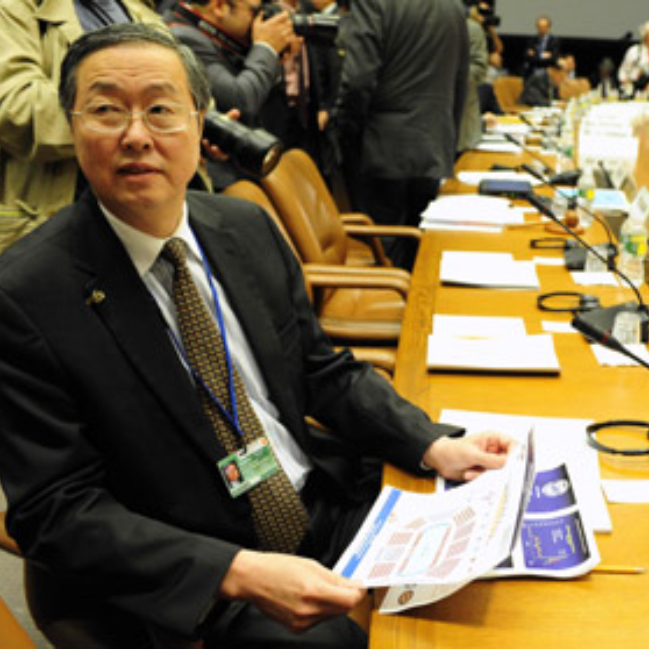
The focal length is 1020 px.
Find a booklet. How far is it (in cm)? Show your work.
Pixel: (471, 533)
Edge pixels: (336, 566), (578, 510)
Size in the image = √((578 − 336)² + (566 − 510)²) = 248 px
True size ≈ 29.1 cm
Distance = focal length × true size ÷ size in the image = 1020 × 29.1 ÷ 248 = 119.7 cm
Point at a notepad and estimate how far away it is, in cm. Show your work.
Pixel: (494, 354)
Edge pixels: (429, 352), (557, 357)
Size in the image = √((557 − 429)² + (357 − 352)²) = 128 px
True size ≈ 21.7 cm
Distance = focal length × true size ÷ size in the image = 1020 × 21.7 ÷ 128 = 172.9 cm
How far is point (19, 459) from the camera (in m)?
1.230
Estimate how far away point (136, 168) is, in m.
1.328
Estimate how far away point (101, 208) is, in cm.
135.0
